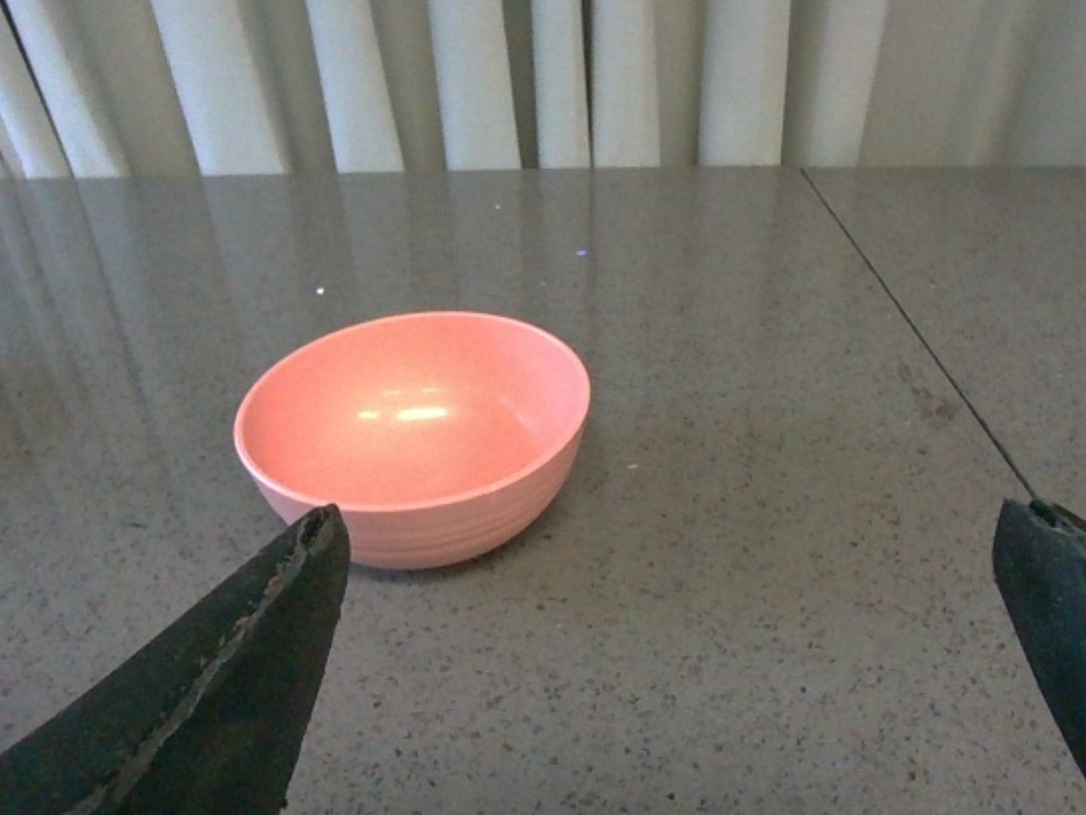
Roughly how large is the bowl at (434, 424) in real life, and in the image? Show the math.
Real size ≈ 12.2 cm
Edges: (235, 439), (579, 439)
Apparent size = 579 - 235 = 344 px
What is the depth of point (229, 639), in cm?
7.4
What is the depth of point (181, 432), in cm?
38.3
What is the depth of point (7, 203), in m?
0.655
